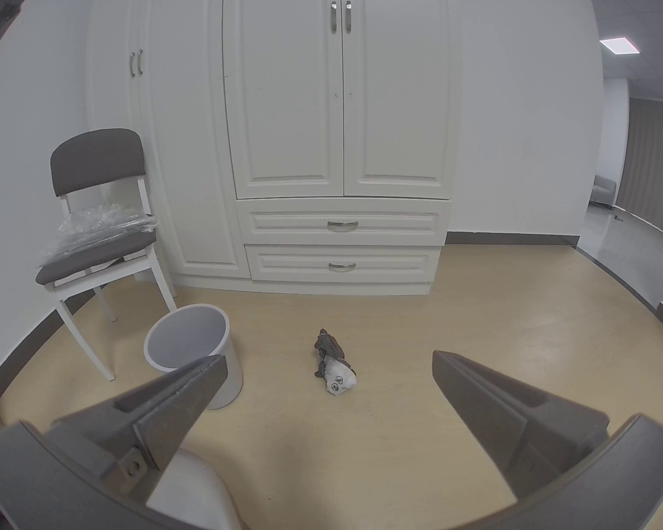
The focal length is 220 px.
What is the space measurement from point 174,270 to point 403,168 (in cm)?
112.6

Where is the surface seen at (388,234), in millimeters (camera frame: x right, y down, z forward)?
(211, -112, 811)

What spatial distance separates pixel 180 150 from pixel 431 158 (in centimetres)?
91.5

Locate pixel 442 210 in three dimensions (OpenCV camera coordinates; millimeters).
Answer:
(405, -192, 754)

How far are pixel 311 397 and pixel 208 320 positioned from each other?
1.203 feet

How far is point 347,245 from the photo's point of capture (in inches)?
33.39

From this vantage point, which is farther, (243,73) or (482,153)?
(482,153)

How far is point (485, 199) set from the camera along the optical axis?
125.6 cm

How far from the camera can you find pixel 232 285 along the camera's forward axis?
1.008 meters

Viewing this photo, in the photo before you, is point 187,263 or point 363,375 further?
point 187,263

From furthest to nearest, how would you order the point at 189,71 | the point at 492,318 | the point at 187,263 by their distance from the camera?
the point at 187,263
the point at 492,318
the point at 189,71

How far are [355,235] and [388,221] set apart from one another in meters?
0.129

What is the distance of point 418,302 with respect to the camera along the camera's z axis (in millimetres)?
953

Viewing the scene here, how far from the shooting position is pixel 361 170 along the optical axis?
2.341 ft

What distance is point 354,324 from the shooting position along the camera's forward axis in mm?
856

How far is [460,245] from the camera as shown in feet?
4.618

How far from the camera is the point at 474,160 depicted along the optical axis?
1133mm

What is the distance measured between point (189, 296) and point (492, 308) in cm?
140.8

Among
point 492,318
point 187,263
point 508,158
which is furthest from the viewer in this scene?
point 508,158

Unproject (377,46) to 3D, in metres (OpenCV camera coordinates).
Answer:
(0.147, -0.664, 0.495)

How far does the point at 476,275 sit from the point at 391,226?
0.684 meters

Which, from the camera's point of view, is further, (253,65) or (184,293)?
(184,293)

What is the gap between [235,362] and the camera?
1.871 feet
